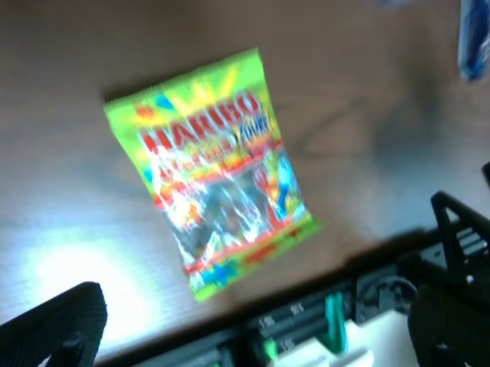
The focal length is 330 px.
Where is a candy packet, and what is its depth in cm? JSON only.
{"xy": [196, 128], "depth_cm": 27.2}
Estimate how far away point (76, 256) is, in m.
0.259
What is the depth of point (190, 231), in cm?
29.4
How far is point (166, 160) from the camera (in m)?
0.265
